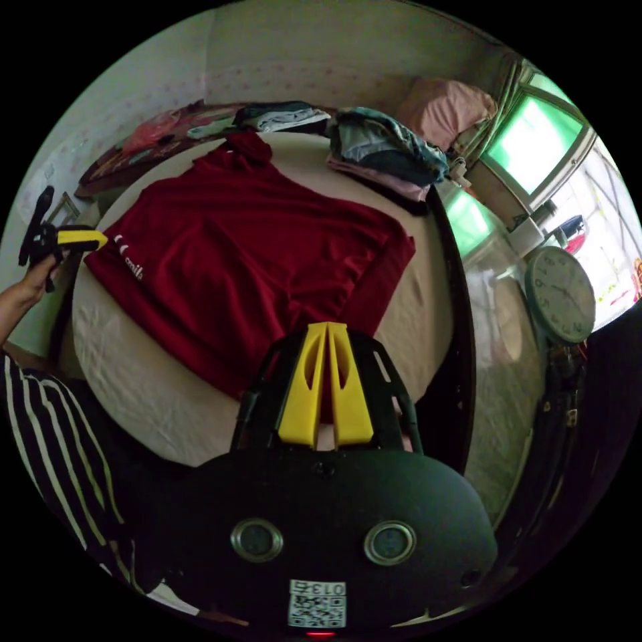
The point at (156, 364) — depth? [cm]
19 centimetres

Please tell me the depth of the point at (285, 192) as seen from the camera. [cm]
31 centimetres

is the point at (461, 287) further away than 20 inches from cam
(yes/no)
No

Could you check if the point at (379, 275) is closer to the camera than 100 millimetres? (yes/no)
No

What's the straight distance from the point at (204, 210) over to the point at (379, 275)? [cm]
34 centimetres

